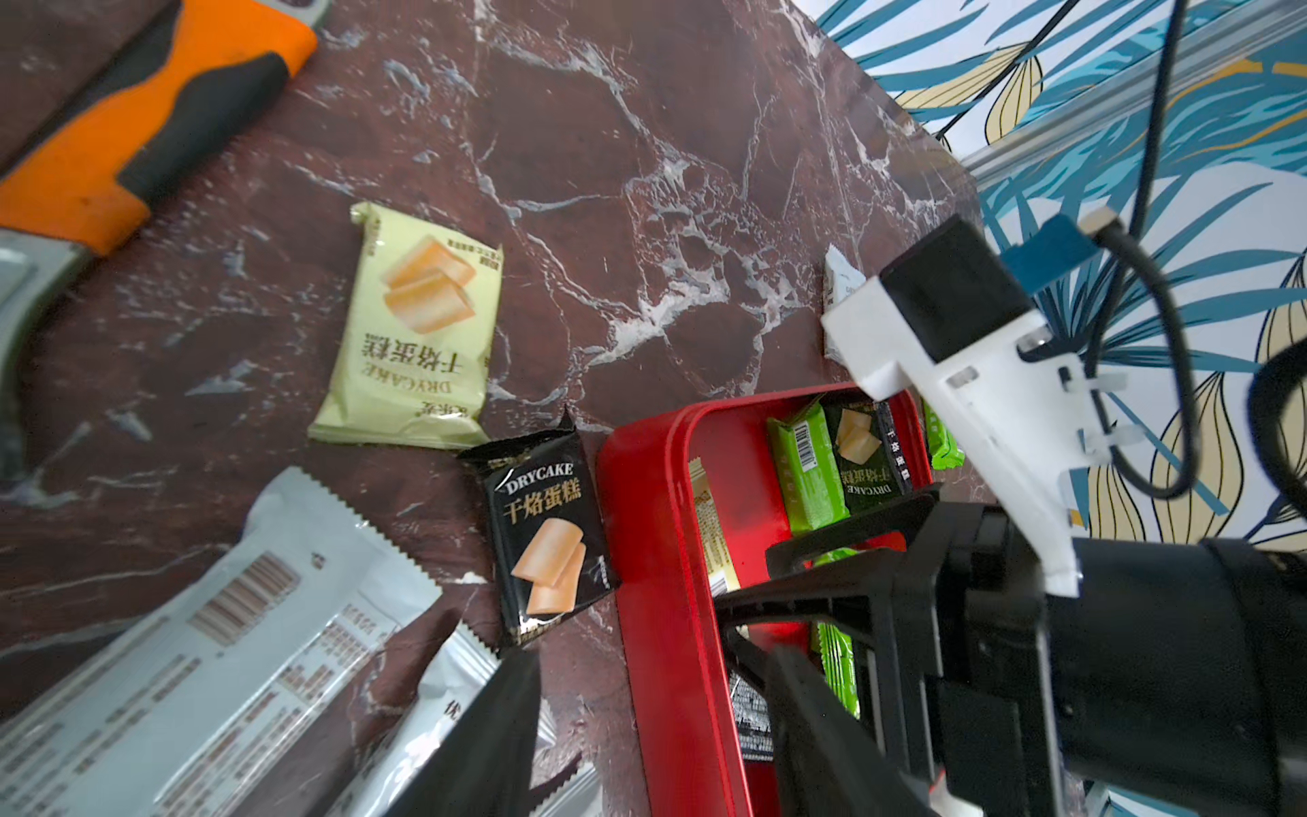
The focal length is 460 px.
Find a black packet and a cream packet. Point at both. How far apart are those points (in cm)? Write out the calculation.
Black packet: pixel (533, 469), depth: about 16.6 cm
Cream packet: pixel (406, 393), depth: about 15.1 cm
Difference across the image: about 4.6 cm
Depth difference = 16.6 - 15.1 = 1.5 cm
Straight-line distance = sqrt(difference across the image^2 + depth difference^2) = sqrt(4.6^2 + 1.5^2) = 4.8 cm
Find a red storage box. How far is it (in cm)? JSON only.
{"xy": [696, 775], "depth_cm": 16.5}
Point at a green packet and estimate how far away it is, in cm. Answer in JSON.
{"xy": [800, 438], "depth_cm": 26.5}
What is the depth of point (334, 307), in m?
0.156
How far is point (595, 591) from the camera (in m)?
0.178
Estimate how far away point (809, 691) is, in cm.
7.8
